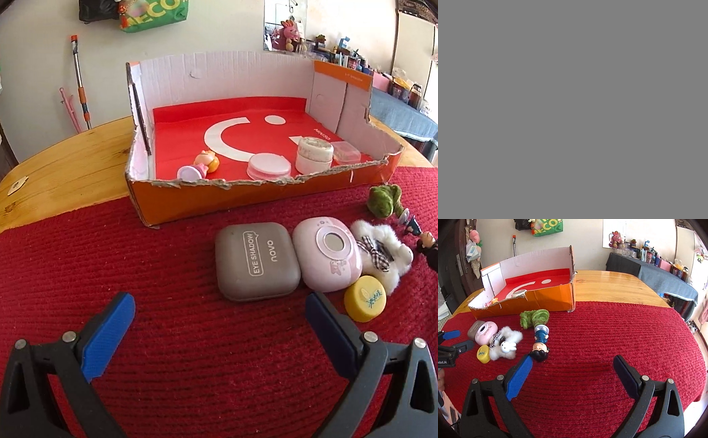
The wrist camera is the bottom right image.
In three-dimensional space, how far apart are the boy figurine near (540, 343) and the white fluffy rabbit toy near (505, 343)?
Options: 18 mm | 30 mm | 52 mm | 11 mm
52 mm
From the camera, how far is the boy figurine near (540, 343)?
Options: 76 mm | 113 mm
113 mm
Depth of the green plush near (534, 318) from the viewer?
Options: 144 mm | 77 mm
144 mm
How far away from the viewer does the wooden table near (606, 284) sit?
Options: 158 mm | 292 mm
292 mm
Is the distance from the camera to the white fluffy rabbit toy near (505, 343) smaller than the distance from the camera to the surface at (601, 255)?
Options: No | Yes
Yes
